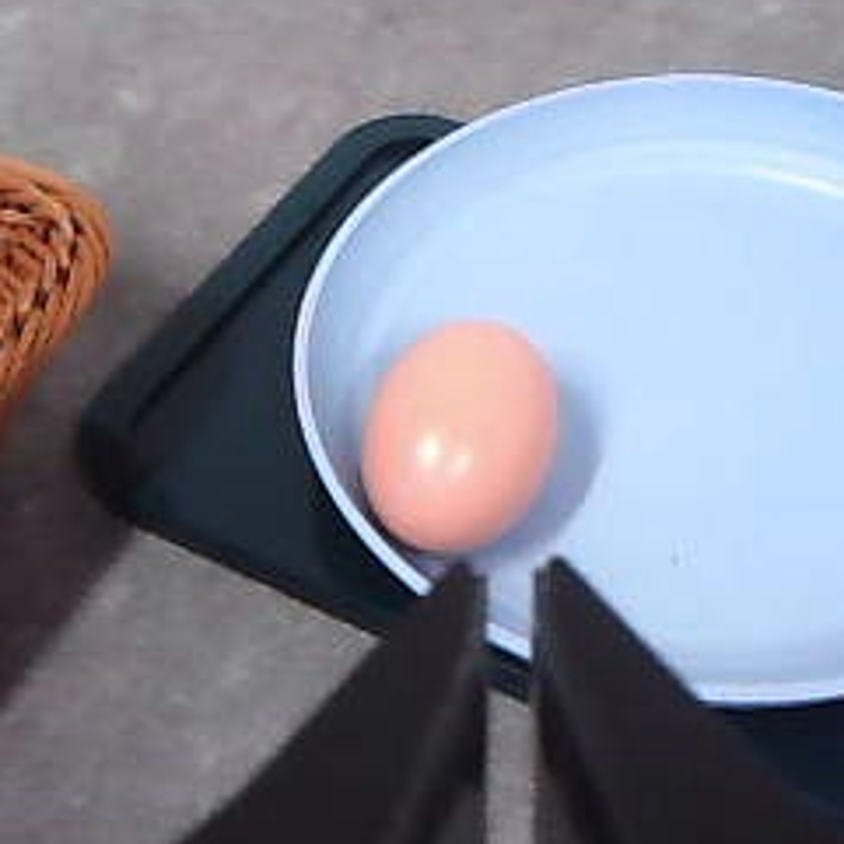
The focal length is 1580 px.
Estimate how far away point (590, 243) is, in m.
0.432
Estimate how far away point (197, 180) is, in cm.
47.5
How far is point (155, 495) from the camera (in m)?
0.378
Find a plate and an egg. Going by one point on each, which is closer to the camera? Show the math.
Plate: at (842, 355), depth ≈ 40.2 cm
Egg: at (460, 425), depth ≈ 34.4 cm
Depths: 34.4 < 40.2
Answer: egg
